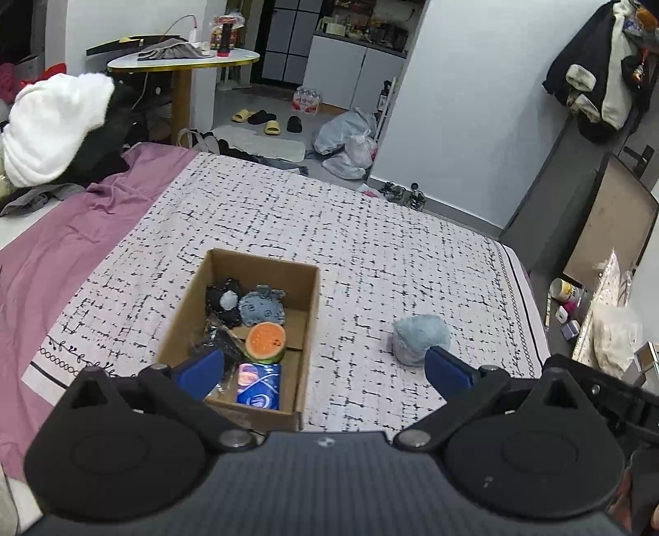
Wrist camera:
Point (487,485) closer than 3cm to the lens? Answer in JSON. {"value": false}
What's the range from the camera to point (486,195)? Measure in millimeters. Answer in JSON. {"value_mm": 1599}
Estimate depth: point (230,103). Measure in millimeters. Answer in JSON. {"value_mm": 2344}
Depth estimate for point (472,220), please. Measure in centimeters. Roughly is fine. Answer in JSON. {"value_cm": 170}
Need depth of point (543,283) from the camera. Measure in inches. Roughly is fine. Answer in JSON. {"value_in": 30}
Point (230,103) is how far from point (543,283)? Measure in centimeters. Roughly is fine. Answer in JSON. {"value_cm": 269}
